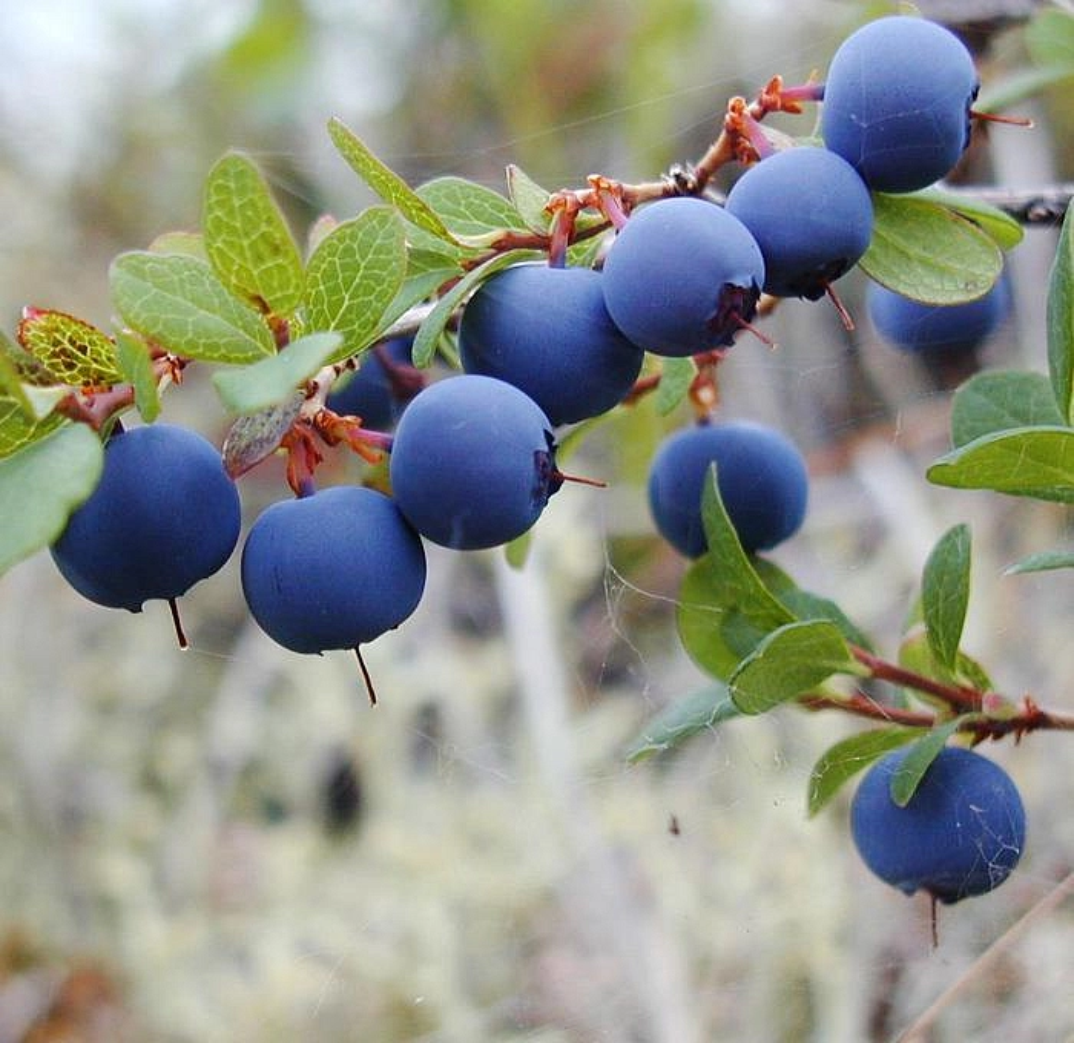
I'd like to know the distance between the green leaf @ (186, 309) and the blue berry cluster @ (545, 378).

Roughly 0.017m

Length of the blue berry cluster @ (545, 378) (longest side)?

Roughly 0.046m

